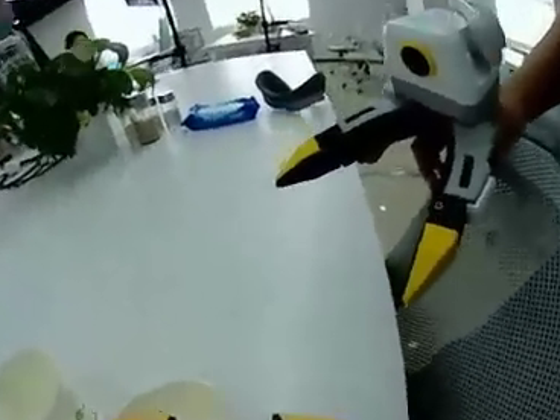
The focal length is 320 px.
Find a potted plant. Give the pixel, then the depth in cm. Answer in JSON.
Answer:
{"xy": [67, 101], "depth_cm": 53.6}

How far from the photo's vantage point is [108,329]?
0.269m

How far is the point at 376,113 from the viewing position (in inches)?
9.50

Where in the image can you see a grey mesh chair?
(550,356)

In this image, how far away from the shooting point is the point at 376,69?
4306mm

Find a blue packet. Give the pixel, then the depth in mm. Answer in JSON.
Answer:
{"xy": [222, 114], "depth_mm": 697}

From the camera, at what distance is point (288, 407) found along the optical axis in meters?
0.204

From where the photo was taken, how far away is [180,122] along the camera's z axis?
767mm

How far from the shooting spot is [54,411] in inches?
5.06

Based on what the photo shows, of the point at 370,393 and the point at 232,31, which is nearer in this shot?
the point at 370,393

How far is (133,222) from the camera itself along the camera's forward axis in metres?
0.424

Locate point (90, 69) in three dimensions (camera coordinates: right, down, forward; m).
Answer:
(-0.373, -0.316, 0.545)

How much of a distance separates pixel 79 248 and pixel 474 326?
1.591 ft

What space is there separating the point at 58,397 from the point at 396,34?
31.2 cm

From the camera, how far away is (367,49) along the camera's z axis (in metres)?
3.886

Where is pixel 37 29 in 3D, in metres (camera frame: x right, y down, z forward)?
(-4.427, -3.926, 4.290)

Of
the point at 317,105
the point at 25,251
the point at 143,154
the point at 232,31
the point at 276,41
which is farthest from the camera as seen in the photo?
the point at 232,31

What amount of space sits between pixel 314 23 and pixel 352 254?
207.68 inches

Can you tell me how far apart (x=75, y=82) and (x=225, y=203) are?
43.4 cm

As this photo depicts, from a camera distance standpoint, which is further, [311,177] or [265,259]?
[265,259]
